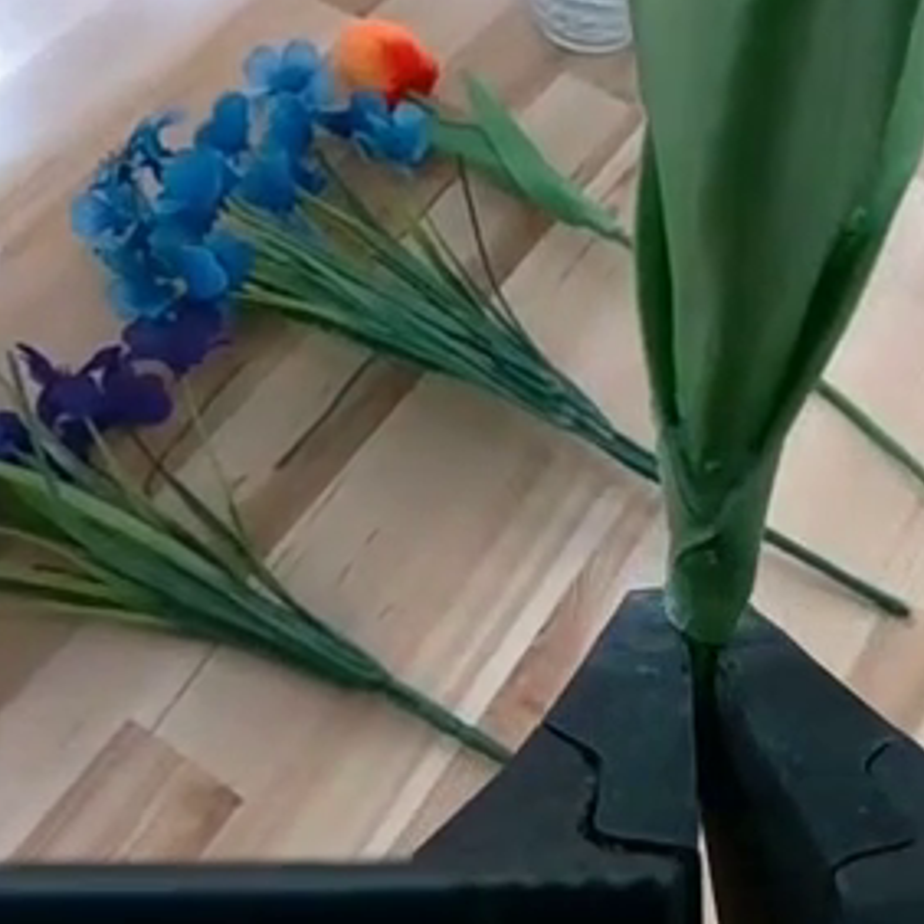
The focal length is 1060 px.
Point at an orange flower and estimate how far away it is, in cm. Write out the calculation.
Location: (381, 60)
Edges: (339, 40), (436, 80)
Size in the image = sqrt((436 - 339)^2 + (80 - 40)^2) = 105 px
Actual size: about 4.3 cm
Depth = focal length * actual size / size in the image = 1060 * 4.3 / 105 = 43.4 cm
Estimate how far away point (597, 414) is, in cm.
37.6
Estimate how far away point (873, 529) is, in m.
0.381
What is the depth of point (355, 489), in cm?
36.3
